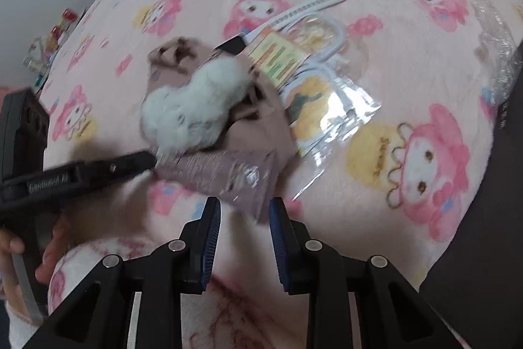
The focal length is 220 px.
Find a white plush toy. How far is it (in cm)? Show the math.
Position in the image: (187, 118)
Edges: (186, 85), (215, 141)
Size in the image = sqrt((215 - 186)**2 + (141 - 85)**2) = 63 px
Physical size ~ 4.4 cm
Distance = focal length * physical size / size in the image = 220 * 4.4 / 63 = 15.4 cm
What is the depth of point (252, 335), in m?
0.108
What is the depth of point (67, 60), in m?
0.337
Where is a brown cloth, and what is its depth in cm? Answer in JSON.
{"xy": [239, 171], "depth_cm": 13.4}
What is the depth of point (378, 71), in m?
0.135
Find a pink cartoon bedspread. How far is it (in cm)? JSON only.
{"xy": [395, 192], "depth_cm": 11.3}
